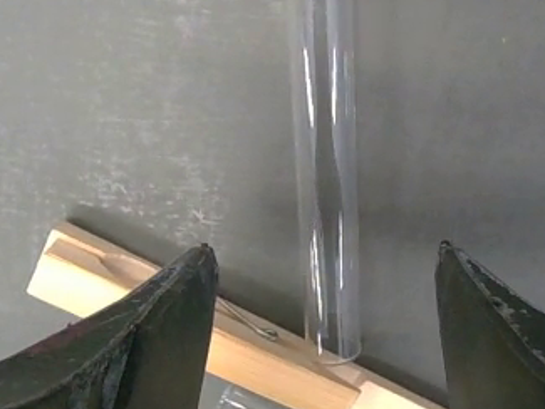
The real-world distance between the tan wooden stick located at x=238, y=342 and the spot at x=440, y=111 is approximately 3.0 inches.
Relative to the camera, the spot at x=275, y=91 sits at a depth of 6.4 inches.
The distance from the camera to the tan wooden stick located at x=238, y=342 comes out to 6.7 inches.
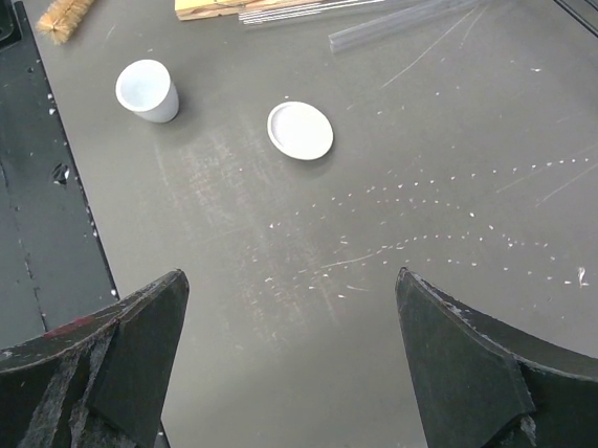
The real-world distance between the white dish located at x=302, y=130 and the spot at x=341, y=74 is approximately 2.5 inches.
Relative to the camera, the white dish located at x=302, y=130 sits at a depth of 12.8 inches.
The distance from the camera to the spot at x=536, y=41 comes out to 12.7 inches.
